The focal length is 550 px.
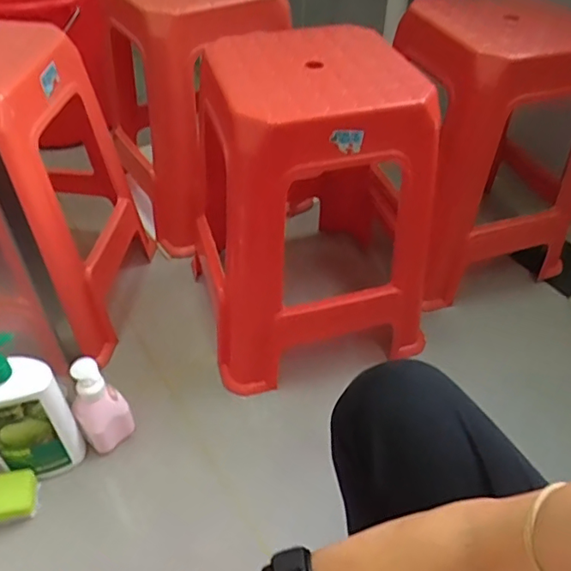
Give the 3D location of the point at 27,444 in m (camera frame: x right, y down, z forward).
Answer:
(-0.335, 0.207, 0.710)

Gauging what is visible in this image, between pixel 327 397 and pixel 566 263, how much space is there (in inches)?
22.37

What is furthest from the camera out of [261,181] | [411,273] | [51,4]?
[51,4]

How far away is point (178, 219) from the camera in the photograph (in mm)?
1089

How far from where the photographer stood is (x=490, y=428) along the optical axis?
445 millimetres

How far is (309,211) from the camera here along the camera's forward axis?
1.256m

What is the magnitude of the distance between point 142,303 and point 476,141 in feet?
2.275

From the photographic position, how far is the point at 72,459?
0.791 m

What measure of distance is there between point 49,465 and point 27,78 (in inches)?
21.00

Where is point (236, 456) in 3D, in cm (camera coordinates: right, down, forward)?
(-7.4, 25.7, 81.9)

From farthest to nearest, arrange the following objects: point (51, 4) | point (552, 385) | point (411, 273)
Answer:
point (51, 4)
point (552, 385)
point (411, 273)

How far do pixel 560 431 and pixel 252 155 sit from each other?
2.910 feet

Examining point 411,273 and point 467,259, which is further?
point 467,259

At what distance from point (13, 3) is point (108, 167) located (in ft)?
1.977

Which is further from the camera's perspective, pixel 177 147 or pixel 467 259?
pixel 467 259

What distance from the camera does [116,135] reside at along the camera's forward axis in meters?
1.135

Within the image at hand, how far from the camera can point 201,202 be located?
1.029 meters

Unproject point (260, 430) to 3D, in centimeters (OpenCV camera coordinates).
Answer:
(-3.9, 22.5, 84.5)

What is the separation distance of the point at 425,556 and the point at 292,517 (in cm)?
47.3

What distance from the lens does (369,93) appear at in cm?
68.4

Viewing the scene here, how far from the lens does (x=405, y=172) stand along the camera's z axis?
71.7cm

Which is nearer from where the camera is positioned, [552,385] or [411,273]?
[411,273]

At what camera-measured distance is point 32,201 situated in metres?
0.739
